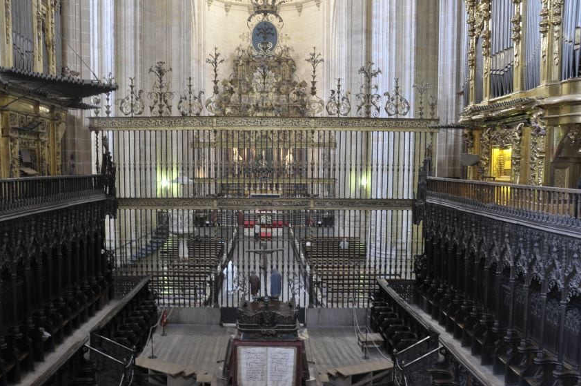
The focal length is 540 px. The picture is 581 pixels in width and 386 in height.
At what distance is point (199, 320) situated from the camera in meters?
14.9

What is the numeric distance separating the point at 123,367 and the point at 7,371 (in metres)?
2.10

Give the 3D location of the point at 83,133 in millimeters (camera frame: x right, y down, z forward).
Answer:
(-6257, -1788, 16097)

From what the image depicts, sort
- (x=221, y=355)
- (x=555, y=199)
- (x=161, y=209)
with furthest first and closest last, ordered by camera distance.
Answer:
(x=161, y=209) → (x=221, y=355) → (x=555, y=199)

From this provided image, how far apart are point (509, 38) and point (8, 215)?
11197 mm

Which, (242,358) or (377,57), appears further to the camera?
(377,57)

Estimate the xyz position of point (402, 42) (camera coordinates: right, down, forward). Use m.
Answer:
(4.19, -5.62, 20.61)

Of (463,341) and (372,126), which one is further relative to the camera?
(372,126)

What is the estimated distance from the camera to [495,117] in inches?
505

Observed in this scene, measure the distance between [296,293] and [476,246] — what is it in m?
7.91

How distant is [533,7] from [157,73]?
8580 mm

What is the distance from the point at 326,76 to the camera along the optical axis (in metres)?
44.1

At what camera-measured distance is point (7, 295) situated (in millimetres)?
9190

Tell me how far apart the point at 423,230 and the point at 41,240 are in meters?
9.67

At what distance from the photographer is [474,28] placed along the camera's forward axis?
14.4 meters

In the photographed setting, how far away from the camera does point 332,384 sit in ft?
36.4

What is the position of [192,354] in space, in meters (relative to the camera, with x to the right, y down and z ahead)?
(-2.35, 3.87, 12.67)

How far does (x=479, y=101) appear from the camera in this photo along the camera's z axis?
14.2 meters

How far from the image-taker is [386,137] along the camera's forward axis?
2140 cm

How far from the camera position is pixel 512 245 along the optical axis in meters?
9.15

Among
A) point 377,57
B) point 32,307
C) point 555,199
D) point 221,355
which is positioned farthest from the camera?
point 377,57

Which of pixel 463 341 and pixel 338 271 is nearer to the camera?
pixel 463 341

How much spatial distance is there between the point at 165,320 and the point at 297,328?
18.8 ft
